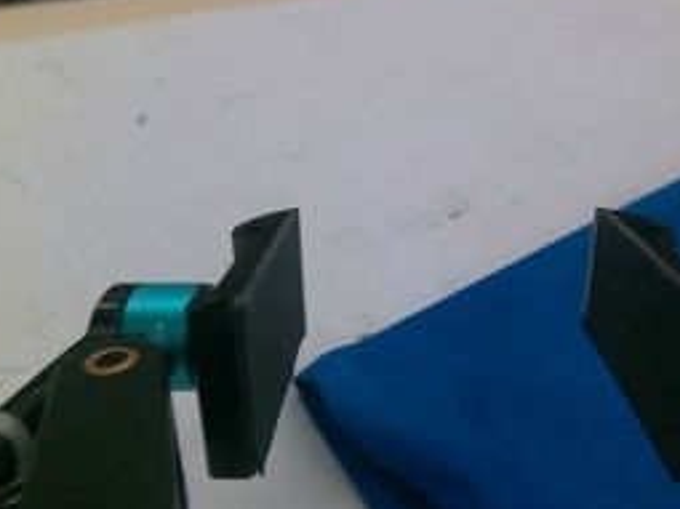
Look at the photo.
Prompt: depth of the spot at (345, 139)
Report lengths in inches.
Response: Around 10.9 inches.

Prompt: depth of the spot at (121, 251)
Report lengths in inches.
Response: That's 8.7 inches.

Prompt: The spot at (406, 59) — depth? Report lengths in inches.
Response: Looks like 13.0 inches.

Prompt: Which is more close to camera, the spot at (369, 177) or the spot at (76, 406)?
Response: The spot at (76, 406) sits closer.

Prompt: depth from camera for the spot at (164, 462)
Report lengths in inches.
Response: Maybe 2.2 inches.

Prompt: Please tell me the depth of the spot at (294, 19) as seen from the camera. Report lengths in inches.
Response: About 14.0 inches from the camera.

